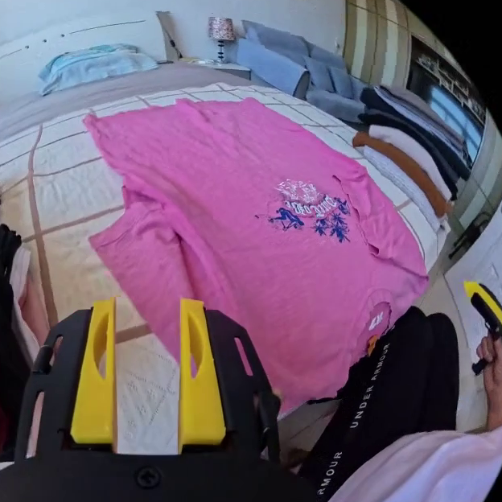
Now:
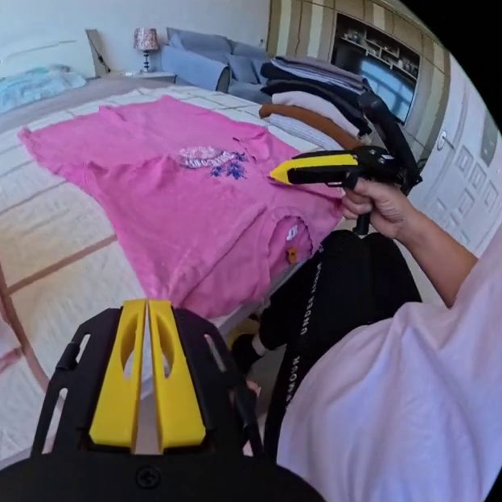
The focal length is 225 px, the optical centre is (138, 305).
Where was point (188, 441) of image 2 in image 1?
on the gripper
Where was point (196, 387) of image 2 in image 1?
on the gripper
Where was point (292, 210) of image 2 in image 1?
[385, 294]
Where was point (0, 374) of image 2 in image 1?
hidden
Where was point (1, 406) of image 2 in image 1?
hidden
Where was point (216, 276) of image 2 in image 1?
[301, 376]
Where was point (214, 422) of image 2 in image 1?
on the gripper
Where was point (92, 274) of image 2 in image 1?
[171, 357]
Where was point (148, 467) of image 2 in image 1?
on the gripper
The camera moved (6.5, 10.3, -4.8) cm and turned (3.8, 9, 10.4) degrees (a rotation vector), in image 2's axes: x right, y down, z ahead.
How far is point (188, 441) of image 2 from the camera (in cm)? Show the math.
Same point in image 1: it moves with the camera, so can't triangulate
Depth by eye ≈ 6.0 cm
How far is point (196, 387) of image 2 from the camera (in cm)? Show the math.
Same point in image 1: it moves with the camera, so can't triangulate
Depth by eye ≈ 7.6 cm
